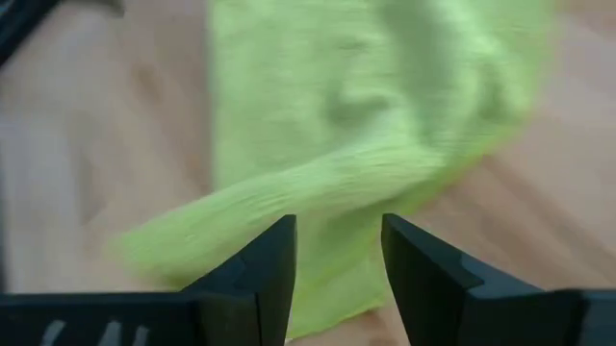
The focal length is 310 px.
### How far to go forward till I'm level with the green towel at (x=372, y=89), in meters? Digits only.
0.101

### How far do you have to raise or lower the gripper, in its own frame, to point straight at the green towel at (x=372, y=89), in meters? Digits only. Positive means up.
0.037

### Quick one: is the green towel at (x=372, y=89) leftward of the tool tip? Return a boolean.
False

